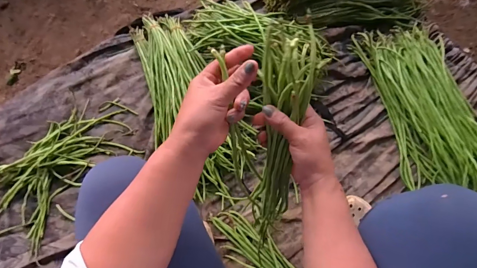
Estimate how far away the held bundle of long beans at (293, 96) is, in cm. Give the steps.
Endpoints: (278, 27), (263, 243)
Real size ≈ 31.8 cm
Size in pixels = √((278 − 263)² + (243 − 27)²) = 217 px
Focal length ≈ 290 px
Distance = focal length × real size / size in pixels = 290 × 31.8 / 217 = 42.5 cm
